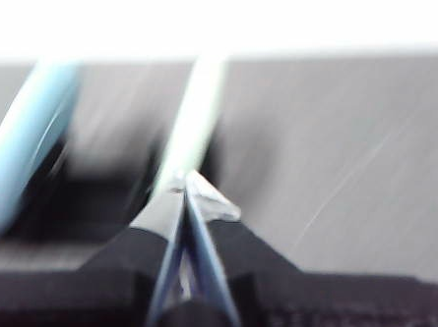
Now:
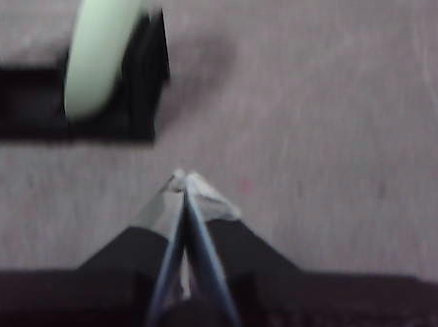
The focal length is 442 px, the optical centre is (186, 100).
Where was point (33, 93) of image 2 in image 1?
[107, 189]
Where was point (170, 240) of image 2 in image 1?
on the gripper
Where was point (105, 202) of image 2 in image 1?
hidden
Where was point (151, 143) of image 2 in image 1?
hidden
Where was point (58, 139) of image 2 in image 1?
hidden
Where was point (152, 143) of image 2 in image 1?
hidden
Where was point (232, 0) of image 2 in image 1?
[277, 81]
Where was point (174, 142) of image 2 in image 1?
hidden
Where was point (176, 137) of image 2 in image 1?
hidden
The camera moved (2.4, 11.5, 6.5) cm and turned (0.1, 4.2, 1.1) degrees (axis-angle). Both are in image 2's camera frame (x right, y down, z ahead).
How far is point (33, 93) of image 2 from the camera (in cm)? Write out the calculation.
In image 1: (107, 189)
Lens distortion: small
With the camera's turn undone = (107, 189) rotated by (-0.1, -4.2, -1.1) degrees = (75, 193)
Shift in y = 193 - 93 = 100 px
Pixels from centre = 193 - 100 = 93 px
Depth = (focal length * move down - pixels from centre * move ahead) / shift = (442 * 11.5 - 93 * 6.5) / 100 = (5083 - 604.5) / 100 = 4478.5 / 100 = 44.8 cm
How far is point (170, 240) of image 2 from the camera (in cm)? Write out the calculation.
In image 1: it moves with the camera, so can't triangulate
Depth by eye ≈ 9.3 cm
